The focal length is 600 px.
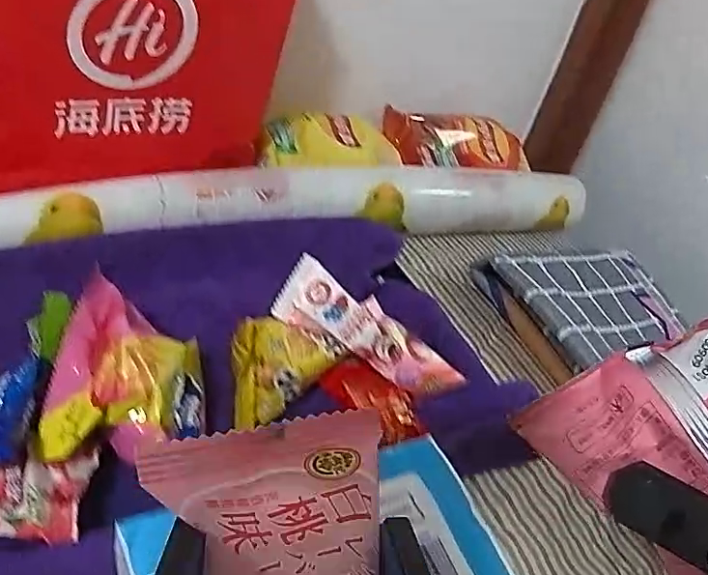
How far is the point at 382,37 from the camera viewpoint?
0.588 meters

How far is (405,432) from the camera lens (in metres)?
0.327

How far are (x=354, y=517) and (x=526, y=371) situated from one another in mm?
366

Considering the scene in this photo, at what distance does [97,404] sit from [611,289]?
1.556 feet

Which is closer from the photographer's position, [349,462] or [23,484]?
[349,462]

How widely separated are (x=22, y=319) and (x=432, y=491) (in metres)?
0.255

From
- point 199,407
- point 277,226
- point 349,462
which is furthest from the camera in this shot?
point 277,226

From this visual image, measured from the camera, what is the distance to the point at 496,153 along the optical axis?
65.3 cm

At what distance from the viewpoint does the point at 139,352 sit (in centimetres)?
25.2

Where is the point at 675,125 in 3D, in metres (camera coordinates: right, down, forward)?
(0.402, -0.215, 0.648)

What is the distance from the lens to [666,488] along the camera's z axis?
137 mm

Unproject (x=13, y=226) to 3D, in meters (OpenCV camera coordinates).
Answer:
(-0.205, -0.044, 0.319)

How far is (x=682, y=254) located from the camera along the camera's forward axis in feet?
2.183

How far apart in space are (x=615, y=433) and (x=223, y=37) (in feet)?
1.123

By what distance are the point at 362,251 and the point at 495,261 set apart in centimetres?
12.1

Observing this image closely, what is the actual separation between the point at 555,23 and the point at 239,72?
1.590ft

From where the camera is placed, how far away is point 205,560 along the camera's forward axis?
0.099 m

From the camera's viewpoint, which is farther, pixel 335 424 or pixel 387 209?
pixel 387 209

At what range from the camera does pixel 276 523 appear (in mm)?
105

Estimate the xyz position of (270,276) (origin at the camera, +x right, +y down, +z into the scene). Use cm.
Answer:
(-5.8, -0.8, 41.4)

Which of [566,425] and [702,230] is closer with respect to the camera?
[566,425]

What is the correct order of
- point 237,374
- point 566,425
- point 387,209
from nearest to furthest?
point 566,425
point 237,374
point 387,209

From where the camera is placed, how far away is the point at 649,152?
686 millimetres
